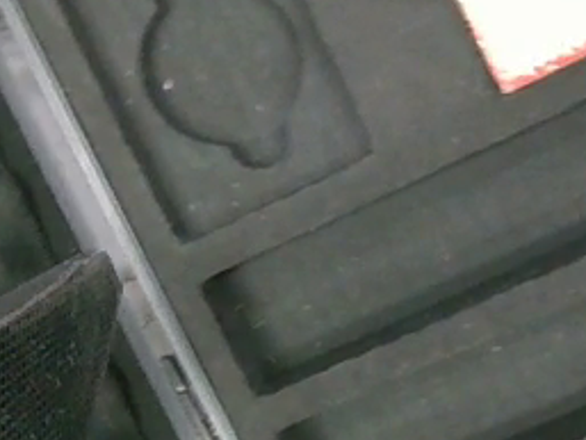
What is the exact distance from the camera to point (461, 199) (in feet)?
0.910

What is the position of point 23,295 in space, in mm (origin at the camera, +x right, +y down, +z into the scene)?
(-36, 10, 129)

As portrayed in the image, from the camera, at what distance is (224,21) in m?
0.278

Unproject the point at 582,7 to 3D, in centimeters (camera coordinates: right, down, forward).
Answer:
(8.0, -5.8, 23.5)

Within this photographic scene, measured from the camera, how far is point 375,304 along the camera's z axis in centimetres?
28.9

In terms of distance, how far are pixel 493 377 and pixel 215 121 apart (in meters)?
0.120

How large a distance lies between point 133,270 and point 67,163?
38 mm

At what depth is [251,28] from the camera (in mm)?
277

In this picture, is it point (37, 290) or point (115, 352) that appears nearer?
point (37, 290)

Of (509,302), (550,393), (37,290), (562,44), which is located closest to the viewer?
(37,290)

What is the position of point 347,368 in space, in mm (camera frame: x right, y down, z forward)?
(17, 45, 276)

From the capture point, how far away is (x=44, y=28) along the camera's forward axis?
274 millimetres

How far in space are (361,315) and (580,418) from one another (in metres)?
0.076

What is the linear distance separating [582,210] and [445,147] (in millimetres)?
52

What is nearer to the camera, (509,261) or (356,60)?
(356,60)

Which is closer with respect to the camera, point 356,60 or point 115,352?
point 356,60

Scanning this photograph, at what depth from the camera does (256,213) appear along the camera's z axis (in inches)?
10.74

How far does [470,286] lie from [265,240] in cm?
6.6

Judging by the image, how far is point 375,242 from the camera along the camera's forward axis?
0.285 meters

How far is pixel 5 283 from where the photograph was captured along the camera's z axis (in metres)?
0.274

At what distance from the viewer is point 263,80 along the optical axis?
28.0cm

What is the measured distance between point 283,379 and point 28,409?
0.171m

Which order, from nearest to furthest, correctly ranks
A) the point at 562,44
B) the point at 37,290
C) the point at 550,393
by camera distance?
the point at 37,290 → the point at 562,44 → the point at 550,393
